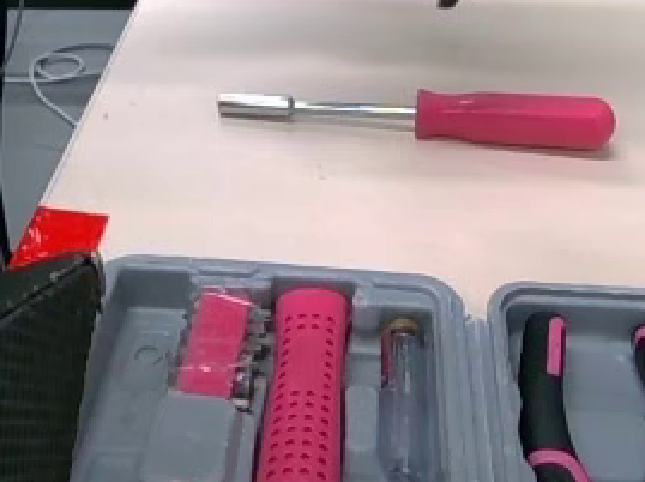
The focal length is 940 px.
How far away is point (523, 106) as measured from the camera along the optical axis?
0.40 m

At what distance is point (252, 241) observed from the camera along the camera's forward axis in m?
0.34

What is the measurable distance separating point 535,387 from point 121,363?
0.409ft

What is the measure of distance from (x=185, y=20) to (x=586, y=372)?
0.30 metres

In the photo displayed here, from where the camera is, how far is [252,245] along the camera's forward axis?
0.34m

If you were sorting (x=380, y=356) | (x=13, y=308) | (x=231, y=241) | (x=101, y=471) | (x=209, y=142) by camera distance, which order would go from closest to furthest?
(x=13, y=308), (x=101, y=471), (x=380, y=356), (x=231, y=241), (x=209, y=142)

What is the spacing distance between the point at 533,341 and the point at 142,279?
12.6 cm

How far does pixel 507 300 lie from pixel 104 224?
0.15 metres

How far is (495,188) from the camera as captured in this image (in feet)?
1.24

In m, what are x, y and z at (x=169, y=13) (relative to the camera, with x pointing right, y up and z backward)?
(-0.083, 0.123, -0.499)

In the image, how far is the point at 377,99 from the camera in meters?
0.43

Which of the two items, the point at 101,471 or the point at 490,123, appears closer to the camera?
the point at 101,471

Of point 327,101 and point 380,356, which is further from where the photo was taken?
point 327,101

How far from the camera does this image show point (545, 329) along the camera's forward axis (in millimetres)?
291

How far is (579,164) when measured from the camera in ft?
1.29

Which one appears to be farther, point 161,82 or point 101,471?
point 161,82

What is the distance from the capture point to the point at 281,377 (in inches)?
10.80

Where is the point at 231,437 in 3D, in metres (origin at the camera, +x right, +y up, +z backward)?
(-0.025, -0.053, -0.255)

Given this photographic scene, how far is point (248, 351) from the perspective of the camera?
0.28 metres

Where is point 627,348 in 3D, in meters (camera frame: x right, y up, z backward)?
(0.095, -0.034, -0.290)

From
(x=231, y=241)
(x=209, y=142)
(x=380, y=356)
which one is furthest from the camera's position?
(x=209, y=142)

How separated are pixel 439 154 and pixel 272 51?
11.8cm
